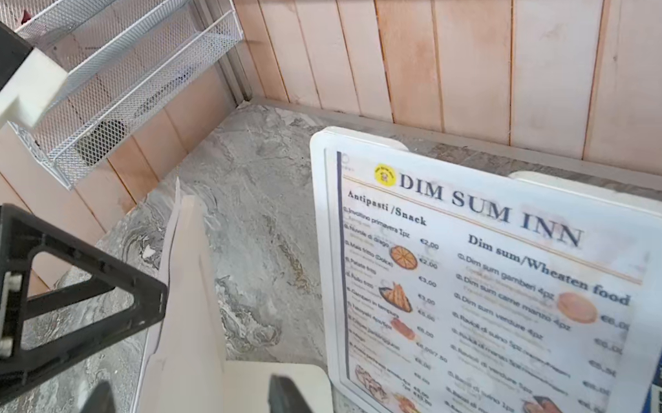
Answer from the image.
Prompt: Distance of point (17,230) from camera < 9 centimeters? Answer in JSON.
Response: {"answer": false}

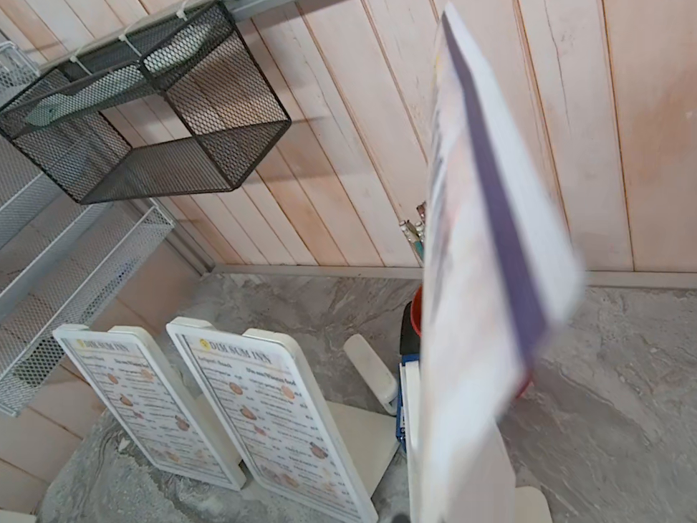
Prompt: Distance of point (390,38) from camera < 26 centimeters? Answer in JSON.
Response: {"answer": false}

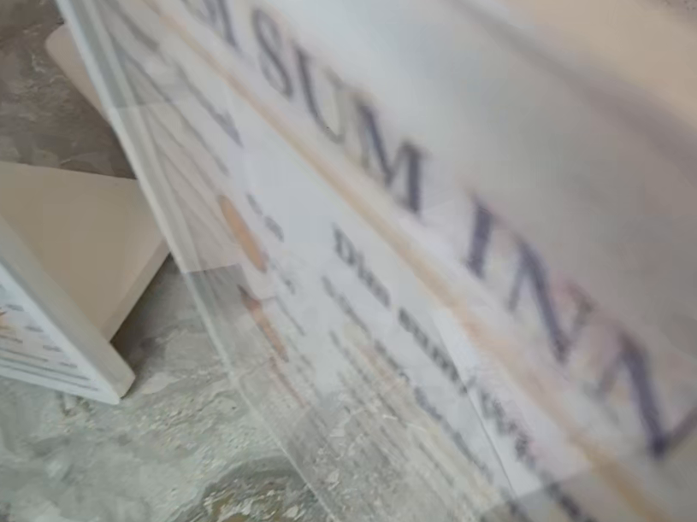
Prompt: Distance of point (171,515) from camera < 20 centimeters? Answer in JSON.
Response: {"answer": false}

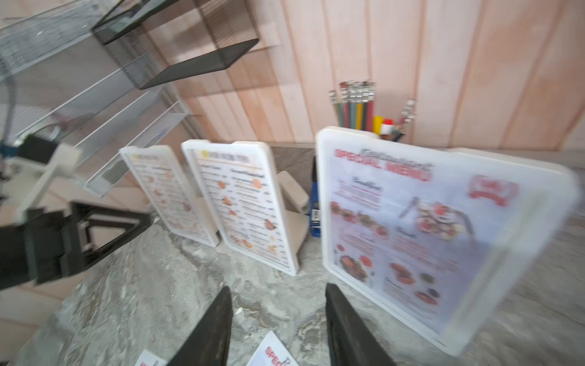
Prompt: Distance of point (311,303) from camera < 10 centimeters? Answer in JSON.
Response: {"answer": false}

